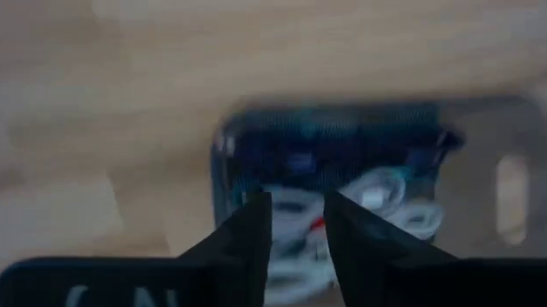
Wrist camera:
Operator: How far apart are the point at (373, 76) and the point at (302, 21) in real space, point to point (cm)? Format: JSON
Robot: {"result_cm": 7.2}
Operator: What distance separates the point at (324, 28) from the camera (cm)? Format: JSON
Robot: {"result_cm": 22.0}
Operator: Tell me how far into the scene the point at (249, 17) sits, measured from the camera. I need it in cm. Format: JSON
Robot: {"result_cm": 20.8}
